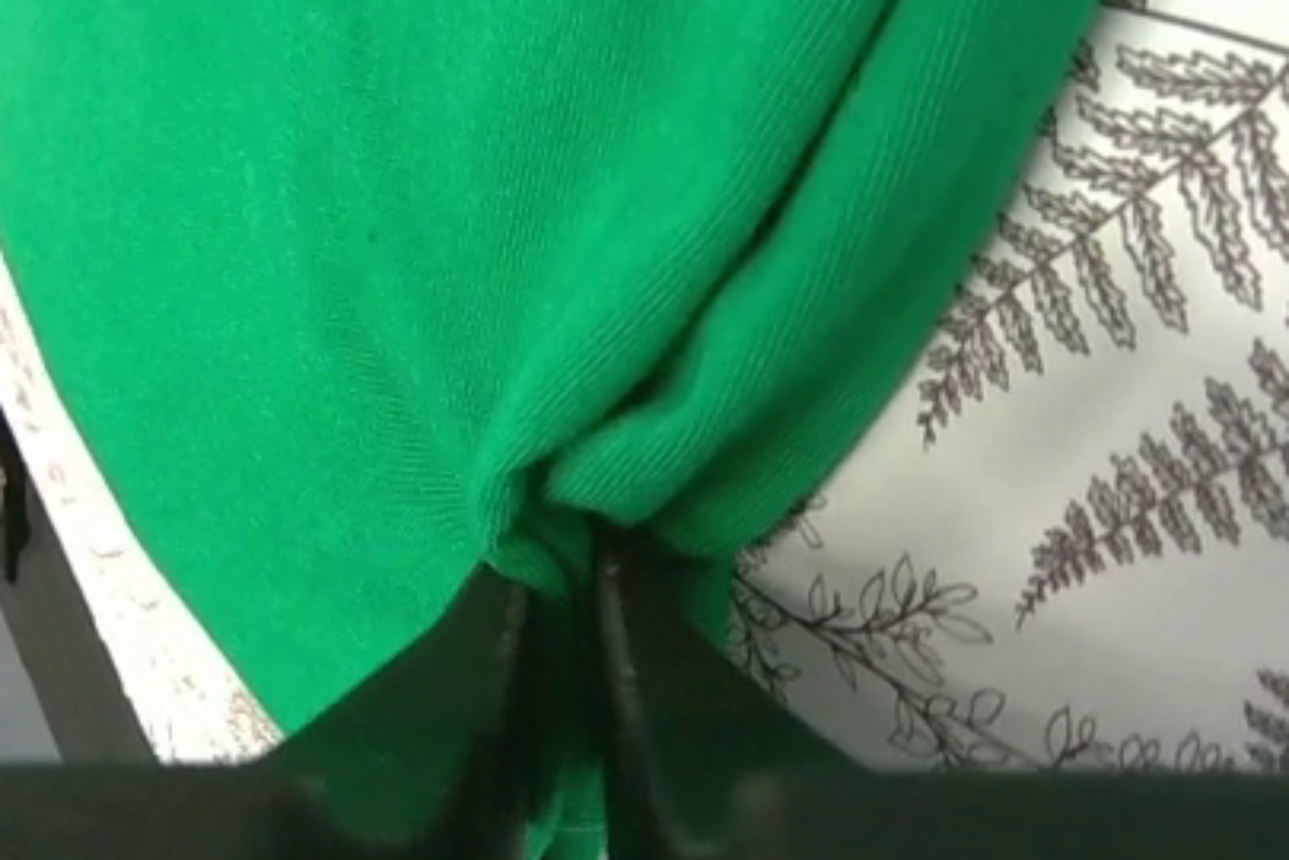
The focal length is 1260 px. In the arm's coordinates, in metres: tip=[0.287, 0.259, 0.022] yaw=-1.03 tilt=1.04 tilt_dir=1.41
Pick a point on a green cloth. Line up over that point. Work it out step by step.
Green cloth: pixel (498, 39)
Spot straight below the gripper: (642, 525)
Error right in the picture ~ 0.001 m
Error up in the picture ~ 0.058 m
Picture right, in the arm's axes = (cos(yaw), sin(yaw)) = (cos(-1.03), sin(-1.03)) = (0.515, -0.857)
Picture up, in the arm's axes = (-sin(yaw), cos(yaw)) = (0.857, 0.515)
Move = error right * picture right + error up * picture up = 0.001 * (0.515, -0.857) + 0.058 * (0.857, 0.515) = (0.050, 0.029) m
Target = tip + move = (0.287, 0.259) + (0.050, 0.029) = (0.337, 0.288) m
Length of the move = sqrt(0.050**2 + 0.029**2) = 0.058 m
Lined up to begin with (within 0.02 m)? 0.058 >= 0.02, so no
